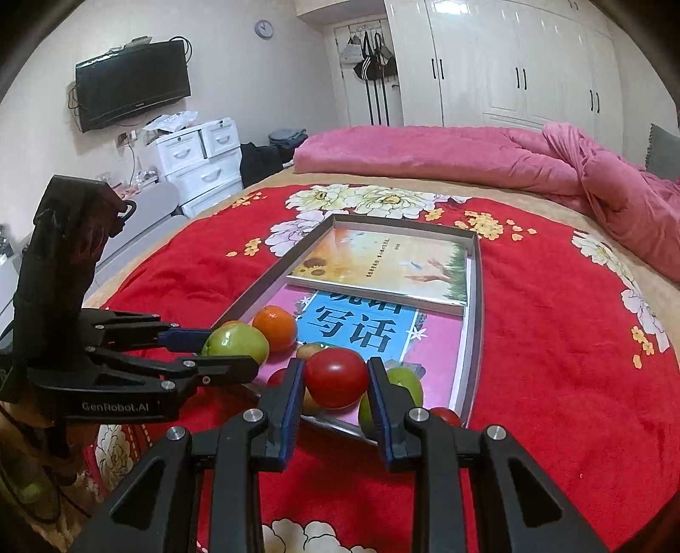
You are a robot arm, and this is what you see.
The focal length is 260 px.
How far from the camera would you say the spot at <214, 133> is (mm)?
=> 1168 millimeters
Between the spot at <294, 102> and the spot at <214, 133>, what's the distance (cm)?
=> 144.5 centimeters
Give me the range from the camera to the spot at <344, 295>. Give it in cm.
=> 28.4 centimeters
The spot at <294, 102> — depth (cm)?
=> 211.5 centimeters
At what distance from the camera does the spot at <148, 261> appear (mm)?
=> 418 millimeters
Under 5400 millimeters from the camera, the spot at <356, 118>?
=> yes
